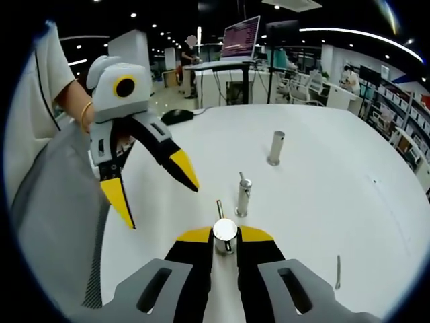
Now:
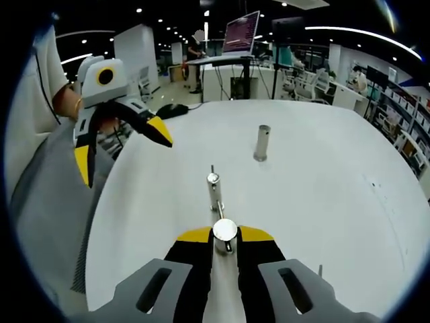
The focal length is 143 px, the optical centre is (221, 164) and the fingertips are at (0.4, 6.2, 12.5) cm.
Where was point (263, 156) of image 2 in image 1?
[276, 160]
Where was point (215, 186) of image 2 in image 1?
[247, 191]
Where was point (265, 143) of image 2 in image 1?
[279, 148]
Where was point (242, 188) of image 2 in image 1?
[262, 192]
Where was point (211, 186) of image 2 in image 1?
[244, 192]
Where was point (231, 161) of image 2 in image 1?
[246, 166]
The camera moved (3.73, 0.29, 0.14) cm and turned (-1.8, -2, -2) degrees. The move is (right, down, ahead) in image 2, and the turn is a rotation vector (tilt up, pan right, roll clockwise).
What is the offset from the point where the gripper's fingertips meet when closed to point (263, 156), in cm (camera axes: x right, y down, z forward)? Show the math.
Same point in image 1: (276, 160)
Lens distortion: too large to triangulate
Depth ≈ 25.1 cm
Right of the camera ≈ 7.5 cm
Down from the camera ≈ -1.5 cm
From the fingertips = (right, down, depth) − fingertips = (7.5, -1.5, 25.1) − (0.4, 6.2, 12.5) = (7.1, -7.7, 12.6) cm
Between the fingers? no
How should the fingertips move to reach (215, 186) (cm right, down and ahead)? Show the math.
Same point in image 1: (247, 191)
Lens distortion: small
With the camera's turn undone = (247, 191) rotated by (1.8, 2, 2) degrees = (251, 188)
Parallax in x = 251 − 215 = 36 px
Pixels from centre = 251 − 221 = 30 px
Depth = (focal length × move right − pixels from centre × move ahead) ÷ parallax = (143 × 3.73 − 30 × 0.14) ÷ 36 = (533.39 − 4.2) ÷ 36 = 529.19 ÷ 36 = 14.7 cm
Right of the camera = (x − centre x) × depth ÷ focal length = (215 − 221) × 14.7 ÷ 143 = -0.6 cm
Down from the camera = (y − centre y) × depth ÷ focal length = (186 − 164) × 14.7 ÷ 143 = 2.3 cm
From the fingertips = (right, down, depth) − fingertips = (-0.6, 2.3, 14.7) − (0.4, 6.2, 12.5) = (-1.0, -3.9, 2.2) cm
Between the fingers? no
